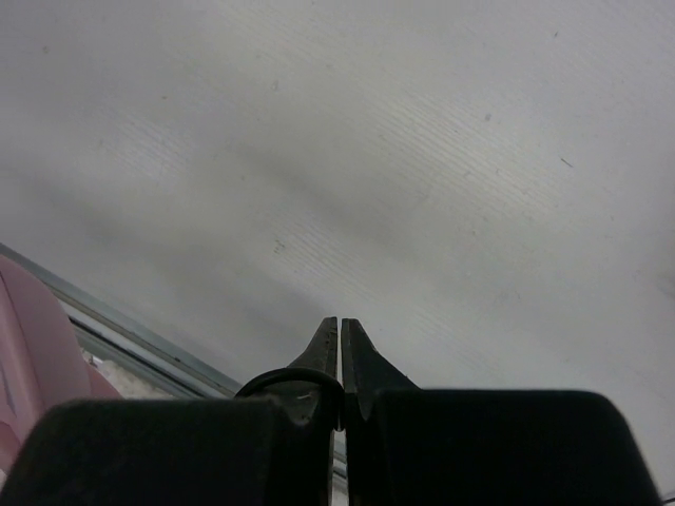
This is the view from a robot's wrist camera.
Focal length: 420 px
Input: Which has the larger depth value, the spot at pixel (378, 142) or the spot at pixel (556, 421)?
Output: The spot at pixel (378, 142)
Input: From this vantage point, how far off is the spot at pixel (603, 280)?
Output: Around 29.7 centimetres
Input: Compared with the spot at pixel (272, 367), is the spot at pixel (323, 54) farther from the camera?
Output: No
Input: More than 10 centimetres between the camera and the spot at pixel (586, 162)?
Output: Yes
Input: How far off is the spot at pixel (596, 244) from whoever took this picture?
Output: Around 29.1 centimetres
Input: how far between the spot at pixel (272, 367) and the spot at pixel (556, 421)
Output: Around 31.2 centimetres
